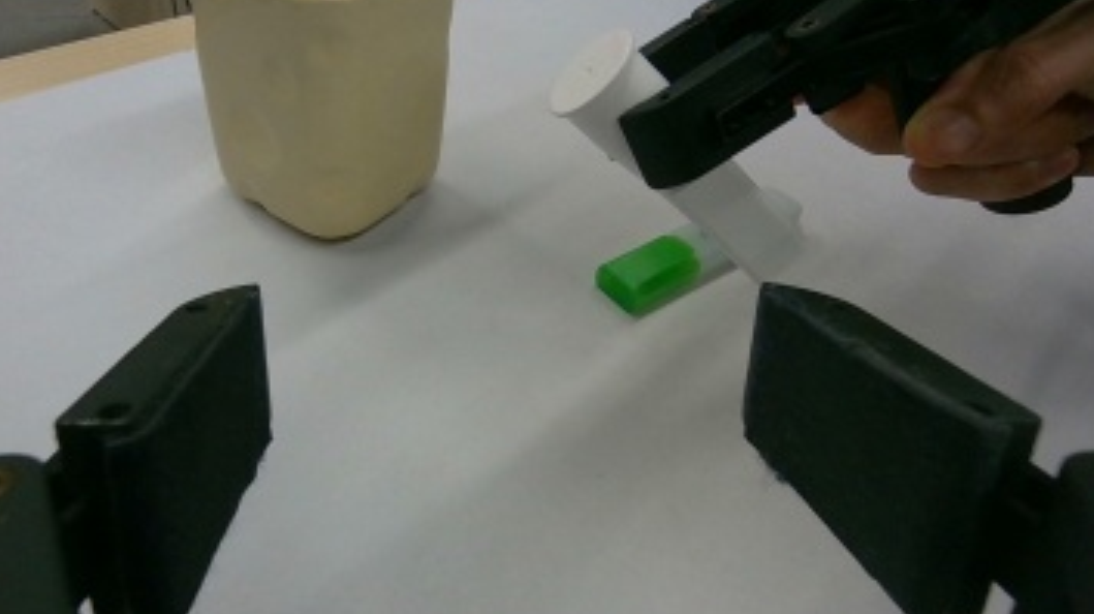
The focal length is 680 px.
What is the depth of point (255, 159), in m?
0.292
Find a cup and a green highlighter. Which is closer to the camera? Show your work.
Cup: at (326, 20), depth ≈ 23.7 cm
Green highlighter: at (677, 262), depth ≈ 29.4 cm
Comparison: 23.7 < 29.4
Closer: cup
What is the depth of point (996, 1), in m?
0.147
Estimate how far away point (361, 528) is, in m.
0.208
